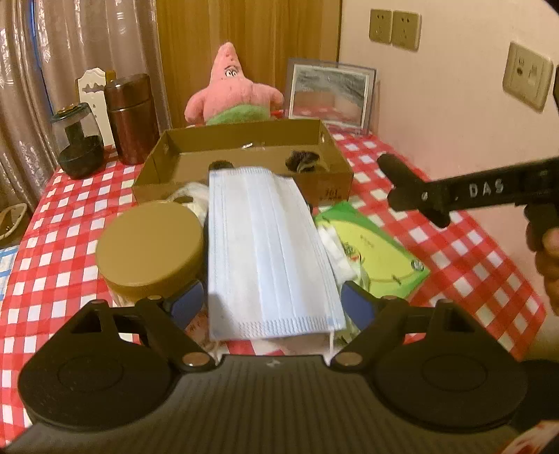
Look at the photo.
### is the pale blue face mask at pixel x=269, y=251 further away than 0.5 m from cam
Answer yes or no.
no

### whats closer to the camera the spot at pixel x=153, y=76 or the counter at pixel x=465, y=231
The counter at pixel x=465, y=231 is the nearer one.

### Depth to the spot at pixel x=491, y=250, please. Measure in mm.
Somewhere near 324 mm.

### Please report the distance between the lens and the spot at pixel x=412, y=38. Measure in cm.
I'd say 39 cm.

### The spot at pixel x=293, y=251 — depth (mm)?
Close to 193 mm.

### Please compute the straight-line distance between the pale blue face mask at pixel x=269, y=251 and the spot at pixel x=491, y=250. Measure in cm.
My estimate is 40 cm.

